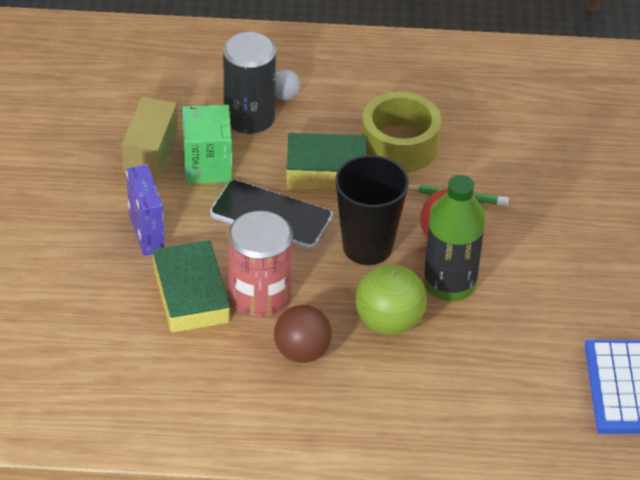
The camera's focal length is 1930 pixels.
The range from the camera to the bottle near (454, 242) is 2.22 m.
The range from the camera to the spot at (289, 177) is 2.40 m.
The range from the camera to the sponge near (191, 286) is 2.26 m.
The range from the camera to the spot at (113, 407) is 2.17 m.
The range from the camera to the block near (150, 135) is 2.40 m.
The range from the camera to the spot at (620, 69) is 2.59 m.
